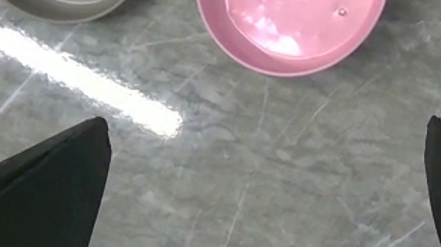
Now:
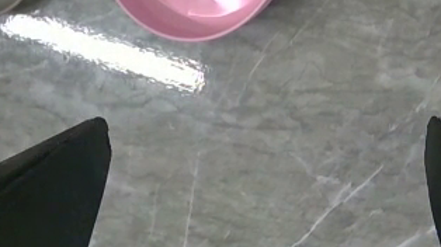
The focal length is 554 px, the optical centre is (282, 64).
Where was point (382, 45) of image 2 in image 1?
out of view
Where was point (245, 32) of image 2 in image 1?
[315, 77]
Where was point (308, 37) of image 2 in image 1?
[373, 90]
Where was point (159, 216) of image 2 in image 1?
[194, 242]
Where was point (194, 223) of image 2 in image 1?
out of view
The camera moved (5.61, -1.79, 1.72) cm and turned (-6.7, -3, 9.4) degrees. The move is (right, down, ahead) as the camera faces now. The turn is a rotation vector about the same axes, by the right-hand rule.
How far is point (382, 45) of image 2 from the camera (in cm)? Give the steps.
Match in image 1: out of view, so can't triangulate
Depth ~ 30.5 cm
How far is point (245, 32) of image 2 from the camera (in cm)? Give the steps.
Match in image 1: (315, 77)
Lens distortion: small
Corrected for the turn = (315, 77) rotated by (6.7, 3, -9.4) degrees = (341, 4)
Disparity in x = 341 - 245 = 96 px
Pixels from centre = 341 - 282 = 59 px
Depth = (focal length * move right - pixels from centre * move ahead) / disparity = (554 * 5.61 - 59 * 1.72) / 96 = (3107.94 - 101.48) / 96 = 3006.46 / 96 = 31.3 cm
